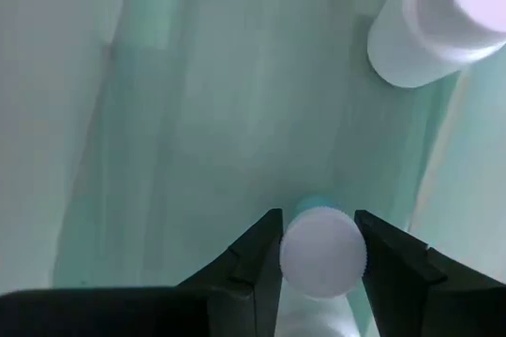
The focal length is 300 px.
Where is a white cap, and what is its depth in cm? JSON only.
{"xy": [322, 246], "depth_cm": 8.8}
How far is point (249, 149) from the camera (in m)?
0.15
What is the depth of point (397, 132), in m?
0.15
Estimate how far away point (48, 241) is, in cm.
14.5
